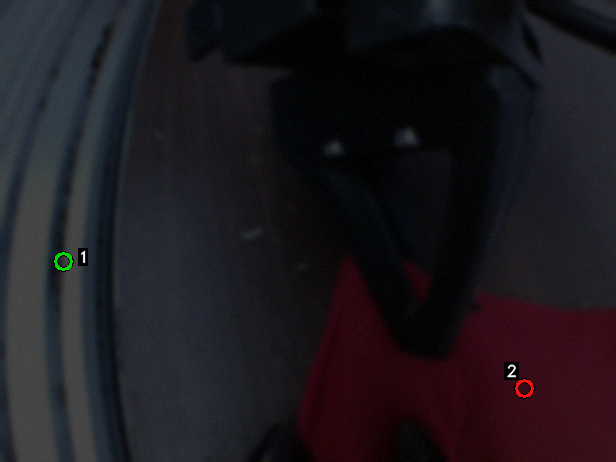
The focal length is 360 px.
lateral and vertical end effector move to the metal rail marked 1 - 0.11 meters to the left / 0.04 meters up
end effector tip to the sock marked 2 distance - 0.07 meters
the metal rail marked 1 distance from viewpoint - 0.11 meters
